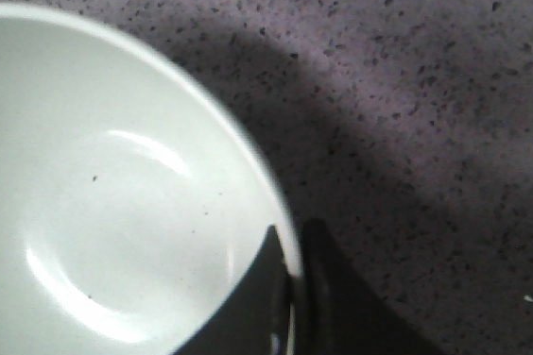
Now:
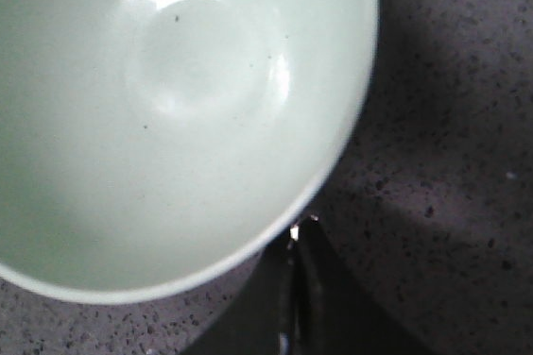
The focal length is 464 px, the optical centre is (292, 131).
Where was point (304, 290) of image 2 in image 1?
on the gripper
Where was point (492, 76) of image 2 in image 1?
[428, 246]
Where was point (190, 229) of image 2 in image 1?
out of view
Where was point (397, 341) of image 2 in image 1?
on the gripper
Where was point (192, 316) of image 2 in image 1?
out of view
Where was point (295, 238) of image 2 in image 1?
on the gripper
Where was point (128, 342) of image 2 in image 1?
out of view
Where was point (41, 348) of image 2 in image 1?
out of view
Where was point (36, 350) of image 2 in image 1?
out of view
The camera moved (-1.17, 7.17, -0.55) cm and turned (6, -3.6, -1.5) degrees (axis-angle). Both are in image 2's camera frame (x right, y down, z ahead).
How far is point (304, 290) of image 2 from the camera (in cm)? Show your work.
In image 1: it moves with the camera, so can't triangulate
Depth by eye ≈ 9.0 cm
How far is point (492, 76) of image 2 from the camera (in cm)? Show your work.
In image 1: (428, 246)
Lens distortion: small
Without the rotation = (428, 246) rotated by (-6, 3.6, 1.5) degrees = (462, 306)
Shift in y = 306 - 76 = 230 px
Pixels from centre = 306 - 131 = 175 px
Depth = (focal length × move down - pixels from centre × move ahead) / shift = (464 × 7.17 - 175 × (-0.55)) / 230 = (3326.88 - (-96.25)) / 230 = 3423.13 / 230 = 14.9 cm
